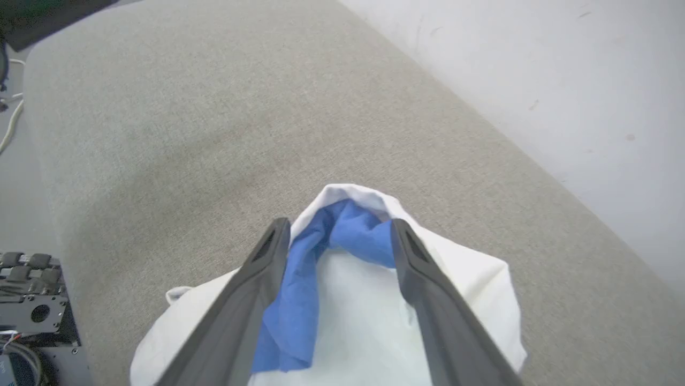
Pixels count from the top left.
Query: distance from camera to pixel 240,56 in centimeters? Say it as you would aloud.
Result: thirty-four centimetres
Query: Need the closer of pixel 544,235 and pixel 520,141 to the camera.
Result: pixel 544,235
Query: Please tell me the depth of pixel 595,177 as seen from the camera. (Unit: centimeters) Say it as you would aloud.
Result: thirty-nine centimetres
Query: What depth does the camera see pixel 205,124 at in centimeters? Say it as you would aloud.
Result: twenty-seven centimetres
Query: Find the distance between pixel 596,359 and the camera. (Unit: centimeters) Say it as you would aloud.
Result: twenty centimetres
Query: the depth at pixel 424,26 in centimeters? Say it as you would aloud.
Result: fifty-one centimetres
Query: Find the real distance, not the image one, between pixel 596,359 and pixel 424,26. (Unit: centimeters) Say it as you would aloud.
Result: fifty-six centimetres
